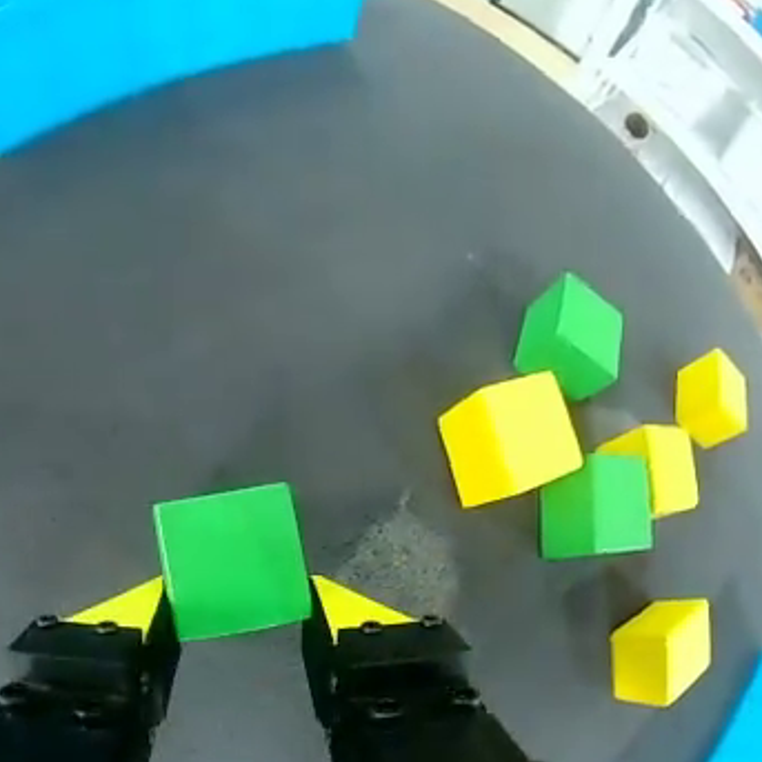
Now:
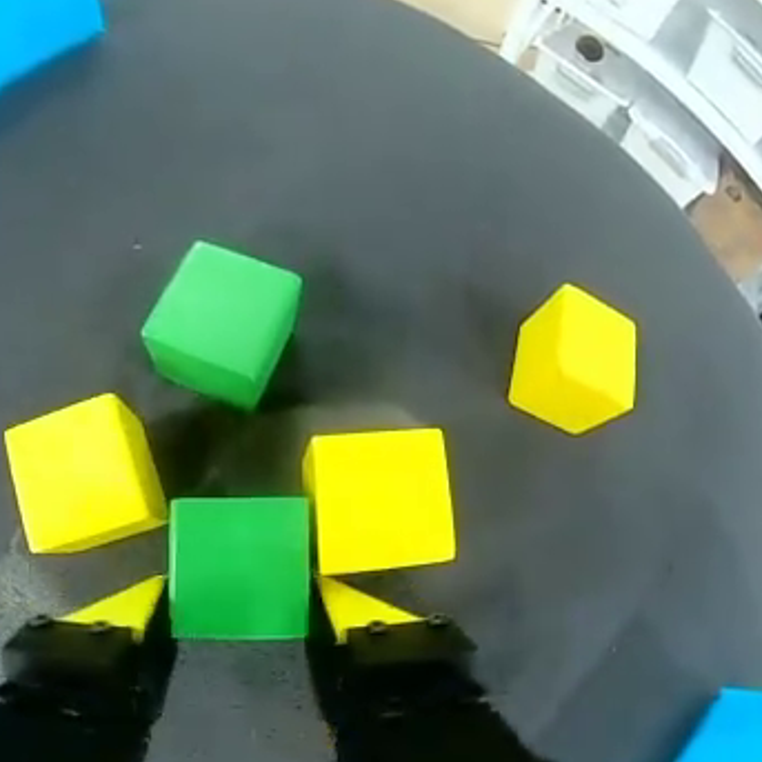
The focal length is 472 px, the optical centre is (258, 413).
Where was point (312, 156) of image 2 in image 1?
[569, 223]
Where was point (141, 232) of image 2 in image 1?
[478, 246]
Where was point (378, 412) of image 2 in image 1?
[633, 418]
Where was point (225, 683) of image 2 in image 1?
[567, 610]
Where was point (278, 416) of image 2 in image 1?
[589, 412]
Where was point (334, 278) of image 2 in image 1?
hidden
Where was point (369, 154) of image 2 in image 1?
[599, 232]
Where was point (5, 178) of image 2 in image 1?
[320, 147]
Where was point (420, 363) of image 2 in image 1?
[647, 390]
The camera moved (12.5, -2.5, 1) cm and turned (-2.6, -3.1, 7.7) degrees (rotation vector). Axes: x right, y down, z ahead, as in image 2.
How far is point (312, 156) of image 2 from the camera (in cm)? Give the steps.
Same point in image 1: (569, 223)
Lens distortion: too large to triangulate
Depth ≈ 15.3 cm
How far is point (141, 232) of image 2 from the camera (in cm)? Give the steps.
Same point in image 1: (478, 246)
Lens distortion: too large to triangulate
Depth ≈ 14.5 cm
